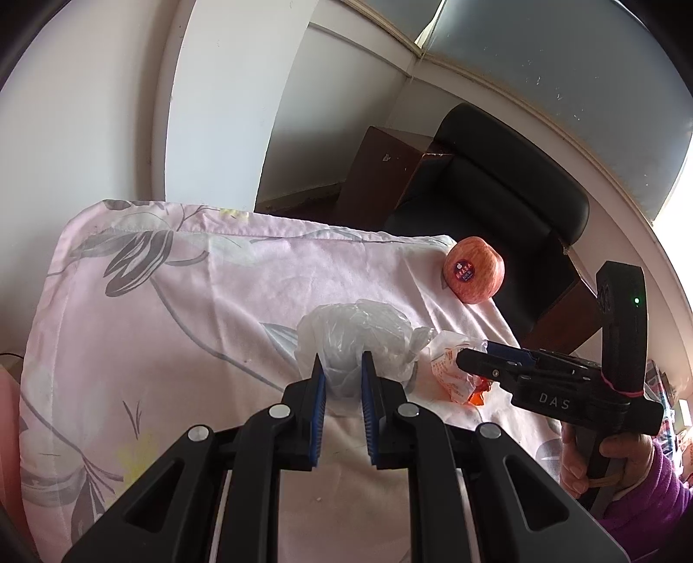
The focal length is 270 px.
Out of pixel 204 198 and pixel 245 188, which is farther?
pixel 245 188

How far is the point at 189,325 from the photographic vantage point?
0.561ft

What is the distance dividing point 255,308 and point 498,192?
3.553 ft

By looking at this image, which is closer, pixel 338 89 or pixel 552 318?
pixel 552 318

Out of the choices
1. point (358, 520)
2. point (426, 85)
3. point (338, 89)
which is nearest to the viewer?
point (358, 520)

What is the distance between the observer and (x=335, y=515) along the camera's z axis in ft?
0.395

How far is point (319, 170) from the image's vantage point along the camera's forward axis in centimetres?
120.3

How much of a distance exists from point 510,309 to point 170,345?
78.1 cm

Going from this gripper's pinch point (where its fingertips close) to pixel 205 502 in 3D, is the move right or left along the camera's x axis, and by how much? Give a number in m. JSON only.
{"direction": "left", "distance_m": 0.035}

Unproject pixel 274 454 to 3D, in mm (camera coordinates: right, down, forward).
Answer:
(-19, 43, 61)

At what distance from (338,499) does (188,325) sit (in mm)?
156

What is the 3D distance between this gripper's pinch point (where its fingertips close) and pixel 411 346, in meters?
0.035

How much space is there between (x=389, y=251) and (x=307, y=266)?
3.80 inches

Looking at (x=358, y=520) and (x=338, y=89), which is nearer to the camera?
(x=358, y=520)

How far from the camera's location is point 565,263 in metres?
0.612

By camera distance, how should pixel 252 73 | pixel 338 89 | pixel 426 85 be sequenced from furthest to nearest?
pixel 426 85 → pixel 338 89 → pixel 252 73

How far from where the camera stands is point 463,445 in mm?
65

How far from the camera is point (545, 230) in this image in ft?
2.787

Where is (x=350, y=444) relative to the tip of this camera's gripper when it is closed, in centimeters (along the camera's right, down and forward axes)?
(0.4, 6.5, 2.7)

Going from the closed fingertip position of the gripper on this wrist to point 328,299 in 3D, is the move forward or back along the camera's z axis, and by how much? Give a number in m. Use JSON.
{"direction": "forward", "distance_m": 0.107}

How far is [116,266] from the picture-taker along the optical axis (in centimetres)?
16.9

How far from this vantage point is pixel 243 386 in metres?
0.159

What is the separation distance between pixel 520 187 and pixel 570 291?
1.877 ft

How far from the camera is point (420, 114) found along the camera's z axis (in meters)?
1.158

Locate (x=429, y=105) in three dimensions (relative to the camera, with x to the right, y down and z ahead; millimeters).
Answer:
(449, -991, 1097)

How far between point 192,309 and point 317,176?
1.200 metres

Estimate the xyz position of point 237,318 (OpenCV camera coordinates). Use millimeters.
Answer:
(-80, 19, 189)
